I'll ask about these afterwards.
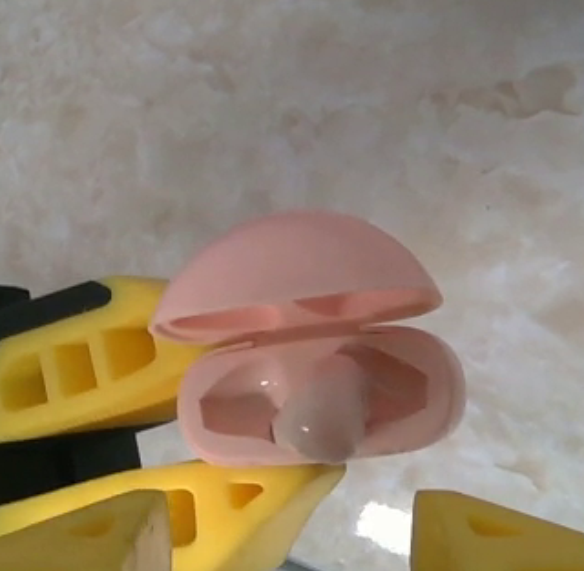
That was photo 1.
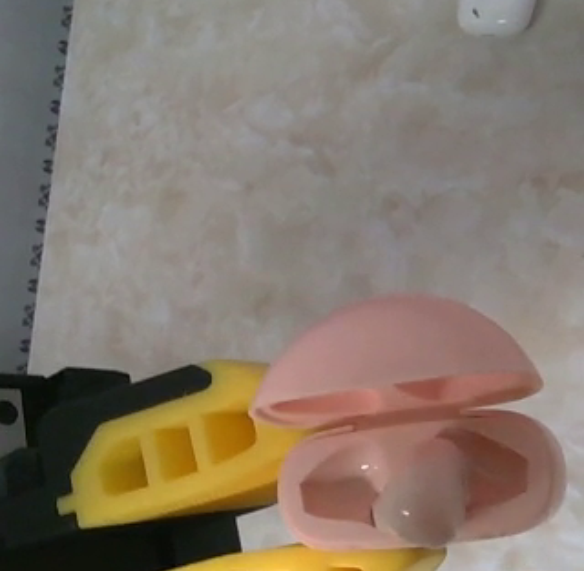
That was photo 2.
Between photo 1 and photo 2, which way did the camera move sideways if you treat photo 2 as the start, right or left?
right
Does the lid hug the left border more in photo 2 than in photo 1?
no
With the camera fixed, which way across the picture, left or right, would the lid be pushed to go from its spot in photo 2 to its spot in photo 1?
left
